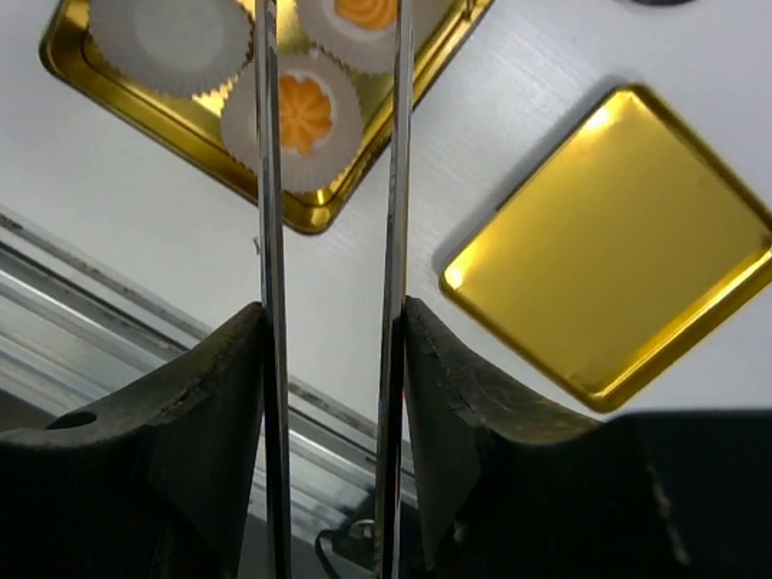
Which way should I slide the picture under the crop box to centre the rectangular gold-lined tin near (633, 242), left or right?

left

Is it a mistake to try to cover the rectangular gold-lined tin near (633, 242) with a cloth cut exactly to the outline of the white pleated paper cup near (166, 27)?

yes

